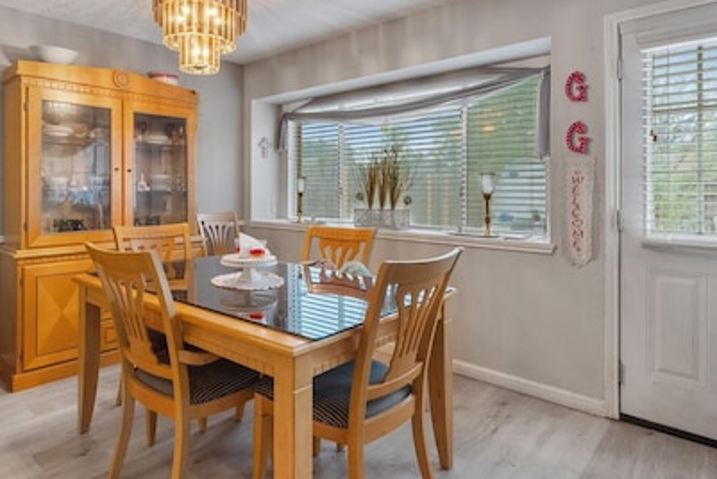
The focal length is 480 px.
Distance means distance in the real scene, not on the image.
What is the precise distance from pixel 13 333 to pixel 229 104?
2.53m

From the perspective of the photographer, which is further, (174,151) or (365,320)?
(174,151)

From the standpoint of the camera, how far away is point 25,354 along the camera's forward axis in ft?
8.77

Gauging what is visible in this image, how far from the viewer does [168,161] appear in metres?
3.52

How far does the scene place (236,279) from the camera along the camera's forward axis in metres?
2.03

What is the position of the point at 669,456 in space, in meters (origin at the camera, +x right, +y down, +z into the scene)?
(1.34, 0.93, 2.44)

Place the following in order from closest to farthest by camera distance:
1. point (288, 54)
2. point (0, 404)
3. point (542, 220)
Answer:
point (0, 404), point (542, 220), point (288, 54)

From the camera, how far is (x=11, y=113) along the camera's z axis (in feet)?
8.79

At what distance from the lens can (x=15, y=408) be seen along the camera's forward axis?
2.45m

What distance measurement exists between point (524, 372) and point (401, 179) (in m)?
1.54

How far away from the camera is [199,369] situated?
6.17 ft

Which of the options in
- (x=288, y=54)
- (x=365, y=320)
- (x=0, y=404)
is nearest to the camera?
(x=365, y=320)

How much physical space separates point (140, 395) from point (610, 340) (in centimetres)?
228

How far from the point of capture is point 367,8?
3010 millimetres

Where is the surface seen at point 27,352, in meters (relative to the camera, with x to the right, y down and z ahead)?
(-1.95, 0.67, 2.68)

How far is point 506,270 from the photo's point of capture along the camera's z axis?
303 cm

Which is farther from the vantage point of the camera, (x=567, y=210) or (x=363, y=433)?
(x=567, y=210)

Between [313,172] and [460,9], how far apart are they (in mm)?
1960

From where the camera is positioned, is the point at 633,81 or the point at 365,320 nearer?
the point at 365,320

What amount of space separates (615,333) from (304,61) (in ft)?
9.22

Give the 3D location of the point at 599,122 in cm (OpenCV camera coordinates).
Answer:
(122, -62, 262)

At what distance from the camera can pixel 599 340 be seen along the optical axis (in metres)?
2.75

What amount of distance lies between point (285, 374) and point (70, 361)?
7.15 ft
